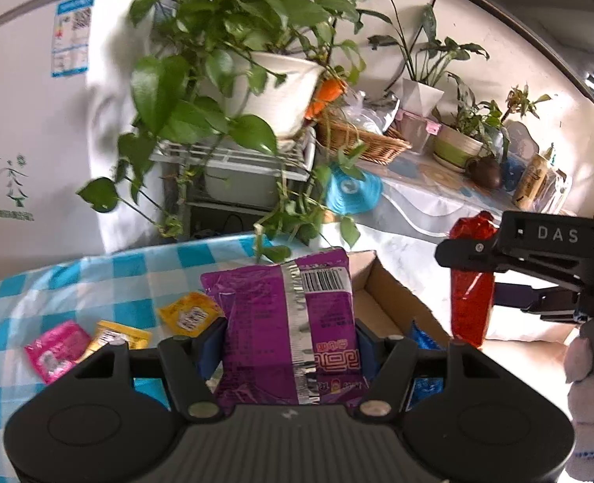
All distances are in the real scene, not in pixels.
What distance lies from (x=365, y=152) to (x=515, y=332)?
830 mm

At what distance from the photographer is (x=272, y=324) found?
0.452ft

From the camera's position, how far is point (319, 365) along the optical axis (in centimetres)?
12.1

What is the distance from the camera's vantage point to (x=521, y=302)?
173 mm

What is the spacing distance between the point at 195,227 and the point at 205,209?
0.065 meters

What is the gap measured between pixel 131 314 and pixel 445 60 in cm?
83.3

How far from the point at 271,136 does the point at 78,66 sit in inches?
10.62

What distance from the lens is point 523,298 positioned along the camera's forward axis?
0.172 meters

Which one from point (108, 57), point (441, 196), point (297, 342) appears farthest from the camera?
point (441, 196)

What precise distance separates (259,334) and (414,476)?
0.345ft

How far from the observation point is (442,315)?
0.694m

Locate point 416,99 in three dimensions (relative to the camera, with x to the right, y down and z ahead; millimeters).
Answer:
(295, -350, 615)

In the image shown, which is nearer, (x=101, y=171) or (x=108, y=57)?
(x=108, y=57)

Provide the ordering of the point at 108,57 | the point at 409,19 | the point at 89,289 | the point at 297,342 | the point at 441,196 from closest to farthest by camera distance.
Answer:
the point at 297,342 < the point at 108,57 < the point at 89,289 < the point at 441,196 < the point at 409,19

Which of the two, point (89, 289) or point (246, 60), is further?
point (89, 289)

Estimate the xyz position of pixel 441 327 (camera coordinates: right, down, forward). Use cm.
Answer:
(18.0, 10.4, 31.9)

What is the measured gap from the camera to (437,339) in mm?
322

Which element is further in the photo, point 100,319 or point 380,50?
point 380,50

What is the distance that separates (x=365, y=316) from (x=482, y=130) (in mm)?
538

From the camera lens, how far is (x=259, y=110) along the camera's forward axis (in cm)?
36.4

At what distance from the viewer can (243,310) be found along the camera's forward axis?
0.144 meters

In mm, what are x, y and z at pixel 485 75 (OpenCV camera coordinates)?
(562, -500, 631)

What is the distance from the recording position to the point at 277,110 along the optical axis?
0.382 meters
